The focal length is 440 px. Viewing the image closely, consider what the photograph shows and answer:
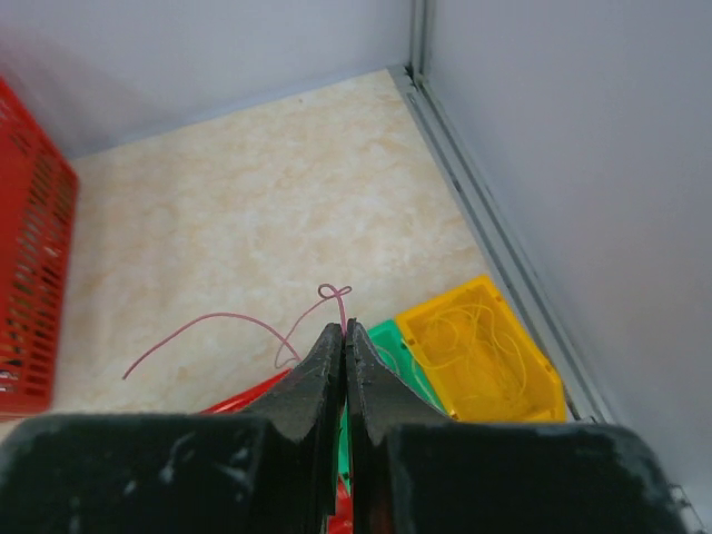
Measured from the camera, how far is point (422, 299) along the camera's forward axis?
57.9 centimetres

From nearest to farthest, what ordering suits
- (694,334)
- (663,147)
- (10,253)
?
1. (663,147)
2. (694,334)
3. (10,253)

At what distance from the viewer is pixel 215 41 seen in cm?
65.4

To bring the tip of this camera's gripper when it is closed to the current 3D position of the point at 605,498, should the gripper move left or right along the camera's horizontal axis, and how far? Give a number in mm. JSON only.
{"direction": "right", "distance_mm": 21}

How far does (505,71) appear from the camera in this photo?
54.7 centimetres

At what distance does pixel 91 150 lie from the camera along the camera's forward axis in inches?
29.10

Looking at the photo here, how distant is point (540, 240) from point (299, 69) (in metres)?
0.48

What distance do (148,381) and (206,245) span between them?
0.20 metres

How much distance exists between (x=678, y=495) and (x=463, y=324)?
0.28 m

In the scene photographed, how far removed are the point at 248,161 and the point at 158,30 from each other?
0.714ft

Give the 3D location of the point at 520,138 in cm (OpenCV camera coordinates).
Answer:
(21.3, -17.1, 56.2)

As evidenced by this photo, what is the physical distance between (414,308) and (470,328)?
0.10 metres

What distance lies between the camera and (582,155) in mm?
456

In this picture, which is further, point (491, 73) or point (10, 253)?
point (491, 73)

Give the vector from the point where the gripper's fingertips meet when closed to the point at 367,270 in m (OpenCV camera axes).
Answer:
(0.020, -0.020, 0.454)

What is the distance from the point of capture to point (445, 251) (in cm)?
60.7

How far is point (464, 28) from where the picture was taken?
0.61m

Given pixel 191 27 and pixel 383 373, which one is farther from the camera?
pixel 191 27

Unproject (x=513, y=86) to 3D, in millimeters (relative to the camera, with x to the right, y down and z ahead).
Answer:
(197, -230, 540)

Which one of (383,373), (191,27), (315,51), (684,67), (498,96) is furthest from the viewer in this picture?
(315,51)

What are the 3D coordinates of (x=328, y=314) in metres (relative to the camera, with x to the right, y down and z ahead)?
(-0.036, 0.058, 0.580)

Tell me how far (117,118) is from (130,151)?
55 millimetres

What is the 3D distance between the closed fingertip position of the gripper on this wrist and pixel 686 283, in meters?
0.37

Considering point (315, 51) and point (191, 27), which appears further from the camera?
point (315, 51)

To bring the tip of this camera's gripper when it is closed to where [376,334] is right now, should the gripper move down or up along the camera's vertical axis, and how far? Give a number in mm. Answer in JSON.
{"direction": "down", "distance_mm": 52}

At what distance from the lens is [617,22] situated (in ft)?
1.19

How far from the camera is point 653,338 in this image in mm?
434
